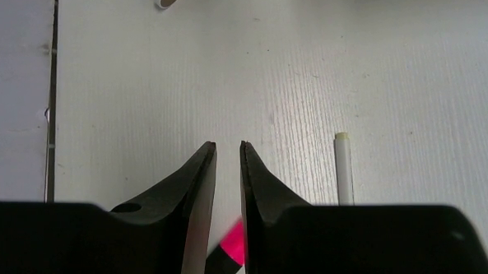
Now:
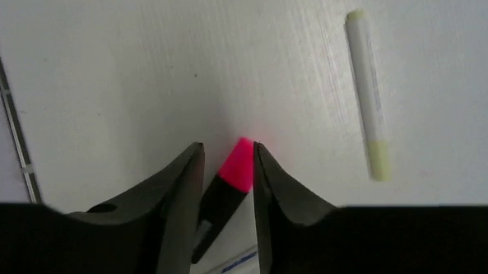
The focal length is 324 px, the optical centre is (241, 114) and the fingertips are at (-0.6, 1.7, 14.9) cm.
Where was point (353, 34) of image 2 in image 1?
[339, 148]
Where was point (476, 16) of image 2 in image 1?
[428, 150]
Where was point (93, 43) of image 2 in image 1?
[136, 120]
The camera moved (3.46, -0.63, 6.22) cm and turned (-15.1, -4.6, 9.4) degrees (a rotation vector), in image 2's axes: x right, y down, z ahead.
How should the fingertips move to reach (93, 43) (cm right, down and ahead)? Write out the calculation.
Match in image 1: (136, 120)
Lens distortion: small
With the camera's turn undone = (136, 120) rotated by (15.1, 4.6, -9.4) degrees = (157, 49)
Disparity in x = 157 − 93 = 64 px
Pixels from centre = 157 − 241 = -84 px
Depth = (focal length × move right − pixels from centre × move ahead) ÷ disparity = (324 × 3.46 − (-84) × 6.22) ÷ 64 = (1121.04 − (-522.48)) ÷ 64 = 1643.52 ÷ 64 = 25.7 cm
Right of the camera = (x − centre x) × depth ÷ focal length = (93 − 241) × 25.7 ÷ 324 = -11.7 cm
Down from the camera = (y − centre y) × depth ÷ focal length = (43 − 114) × 25.7 ÷ 324 = -5.6 cm
From the fingertips = (right, down, depth) − fingertips = (-11.7, -5.6, 25.7) − (-0.6, 1.7, 14.9) = (-11.1, -7.3, 10.8) cm
Between the fingers? no
